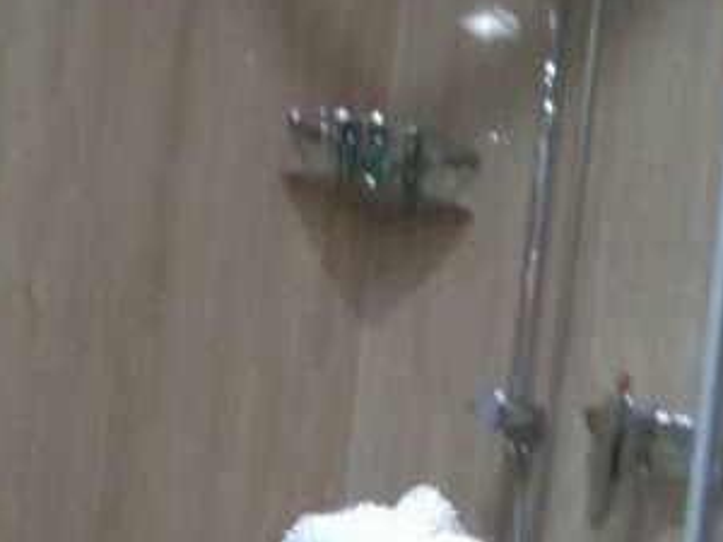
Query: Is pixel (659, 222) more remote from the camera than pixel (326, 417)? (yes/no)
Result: No.
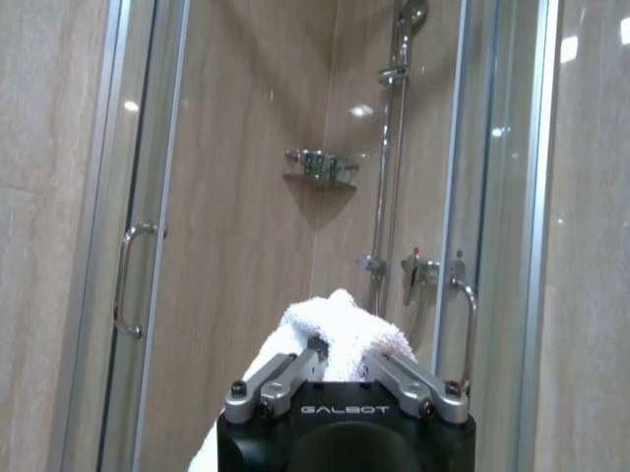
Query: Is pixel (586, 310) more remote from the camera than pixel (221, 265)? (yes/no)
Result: No.
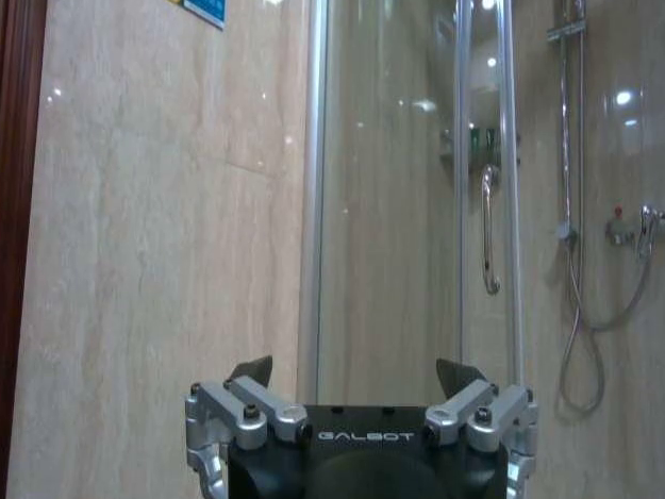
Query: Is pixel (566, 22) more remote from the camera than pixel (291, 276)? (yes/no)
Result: Yes.
